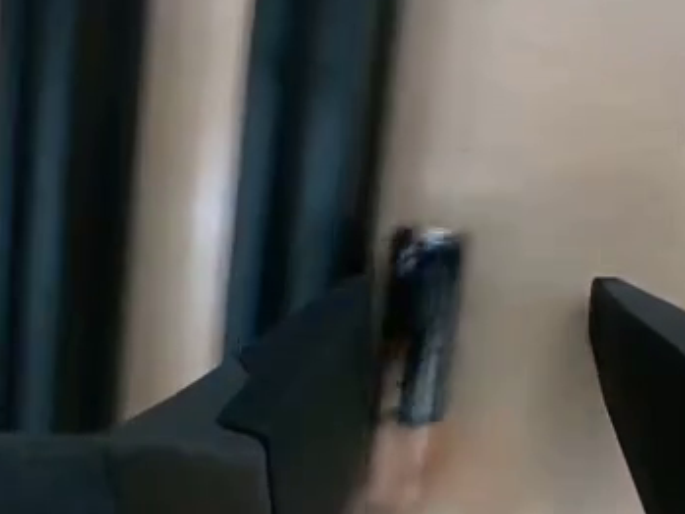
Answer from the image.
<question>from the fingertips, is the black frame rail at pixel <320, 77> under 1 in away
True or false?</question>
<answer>False</answer>
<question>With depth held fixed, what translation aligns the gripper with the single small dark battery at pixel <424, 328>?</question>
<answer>Adjust 0.4 in to the left and 0.2 in down.</answer>
